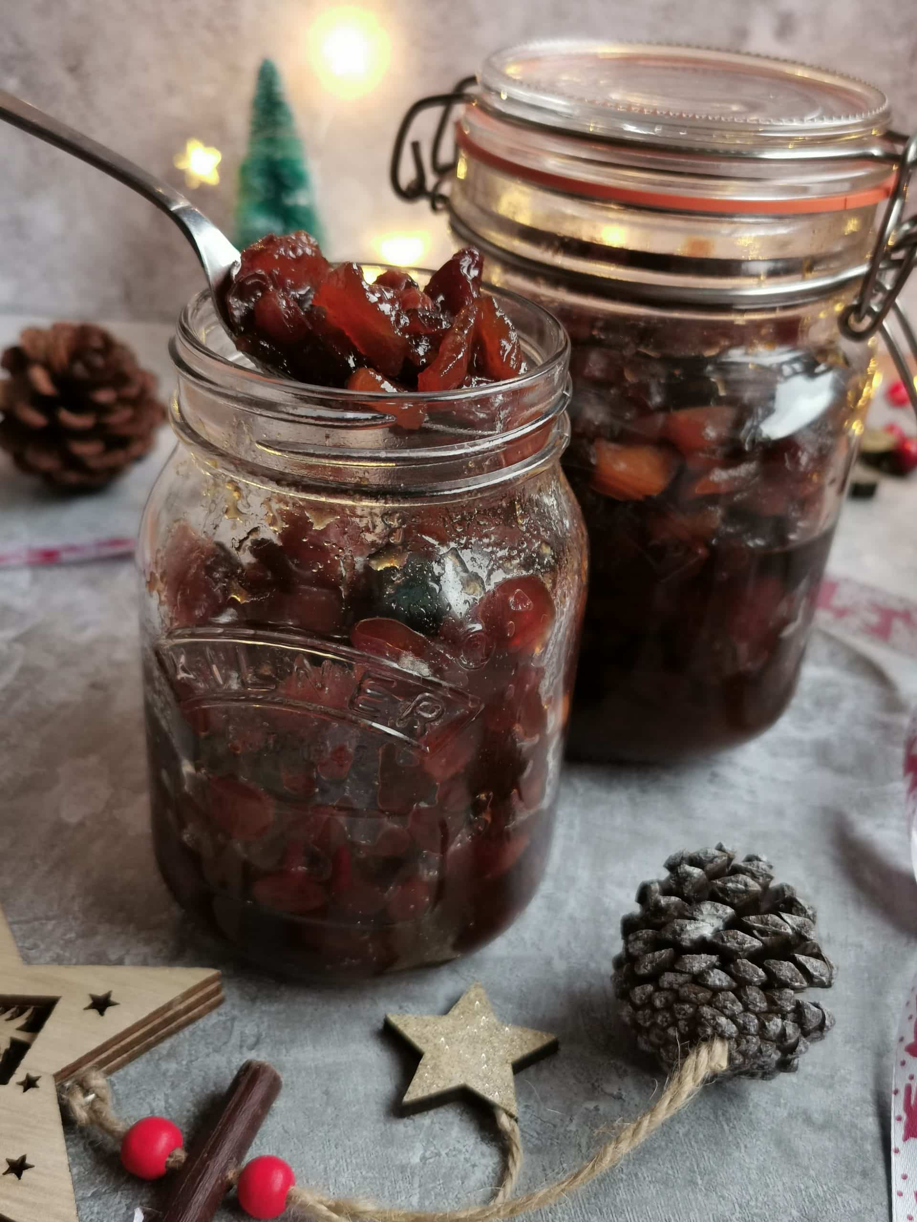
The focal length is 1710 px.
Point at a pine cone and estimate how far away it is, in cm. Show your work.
Pixel: (721, 964)
Endpoints: (665, 864), (795, 1067)
Size in pixels = √((795 − 665)² + (1067 − 864)²) = 241 px
Actual size ≈ 4.9 cm
Depth = focal length × actual size / size in pixels = 1710 × 4.9 / 241 = 34.8 cm
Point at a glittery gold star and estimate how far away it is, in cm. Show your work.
Pixel: (468, 1052)
Endpoints: (389, 1026), (554, 1051)
Size in pixels = √((554 − 389)² + (1051 − 1026)²) = 167 px
Actual size ≈ 3.4 cm
Depth = focal length × actual size / size in pixels = 1710 × 3.4 / 167 = 34.8 cm
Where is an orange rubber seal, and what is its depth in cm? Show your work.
Pixel: (680, 201)
Endpoints: (456, 142), (885, 197)
Size in pixels = √((885 − 456)² + (197 − 142)²) = 433 px
Actual size ≈ 9.4 cm
Depth = focal length × actual size / size in pixels = 1710 × 9.4 / 433 = 37.1 cm
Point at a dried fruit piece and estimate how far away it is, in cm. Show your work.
Pixel: (365, 315)
Endpoints: (329, 271), (402, 364)
Size in pixels = √((402 − 329)² + (364 − 271)²) = 118 px
Actual size ≈ 2.3 cm
Depth = focal length × actual size / size in pixels = 1710 × 2.3 / 118 = 33.3 cm
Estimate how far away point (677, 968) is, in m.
0.344
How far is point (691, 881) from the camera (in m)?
0.356
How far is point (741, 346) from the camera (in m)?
0.386
